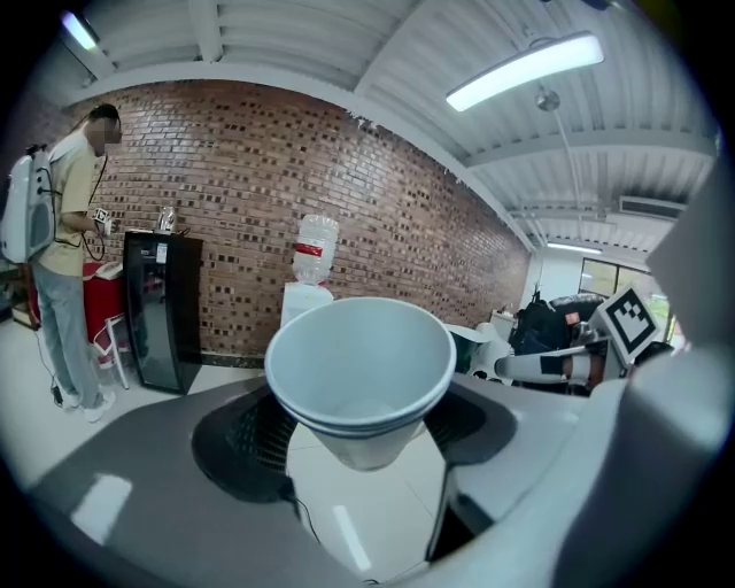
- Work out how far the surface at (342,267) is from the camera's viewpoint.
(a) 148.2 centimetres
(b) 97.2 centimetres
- (a)
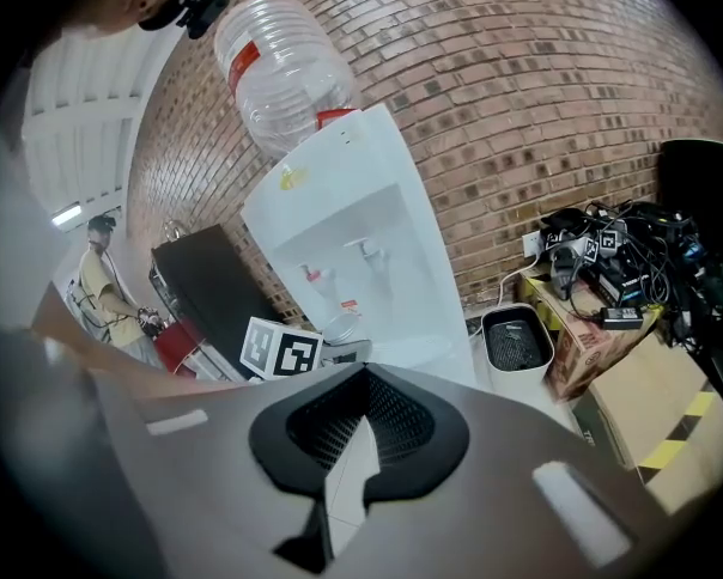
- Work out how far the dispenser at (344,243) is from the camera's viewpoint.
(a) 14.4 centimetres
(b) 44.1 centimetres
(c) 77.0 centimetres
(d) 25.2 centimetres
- (d)
